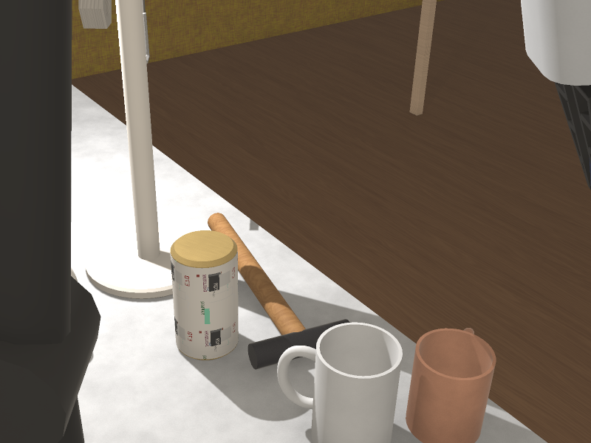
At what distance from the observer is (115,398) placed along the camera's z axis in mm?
712

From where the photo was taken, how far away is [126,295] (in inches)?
33.36

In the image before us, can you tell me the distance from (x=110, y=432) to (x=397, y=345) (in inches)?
10.76

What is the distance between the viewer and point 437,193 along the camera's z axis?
2.585m

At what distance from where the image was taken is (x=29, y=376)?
0.414m

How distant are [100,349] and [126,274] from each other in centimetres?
12.1

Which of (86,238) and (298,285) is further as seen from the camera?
(86,238)

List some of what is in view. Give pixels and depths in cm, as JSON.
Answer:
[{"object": "can", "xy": [205, 294], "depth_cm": 71.7}, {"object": "mug", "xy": [346, 394], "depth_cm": 61.1}, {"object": "hammer", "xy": [270, 304], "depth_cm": 81.4}]

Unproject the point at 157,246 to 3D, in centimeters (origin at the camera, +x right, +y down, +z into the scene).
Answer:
(-16.7, 3.0, 89.7)

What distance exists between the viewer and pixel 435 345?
2.266ft

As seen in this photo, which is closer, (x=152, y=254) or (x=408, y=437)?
(x=408, y=437)

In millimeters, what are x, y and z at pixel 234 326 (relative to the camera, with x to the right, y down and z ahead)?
(-63, 108, 761)

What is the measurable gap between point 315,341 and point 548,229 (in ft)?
5.953

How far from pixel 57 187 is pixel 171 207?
65.3 centimetres

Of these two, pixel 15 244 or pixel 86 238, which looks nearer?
pixel 15 244

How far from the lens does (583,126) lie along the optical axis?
1.230ft

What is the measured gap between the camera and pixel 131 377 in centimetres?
73.8

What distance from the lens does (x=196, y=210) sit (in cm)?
103.7
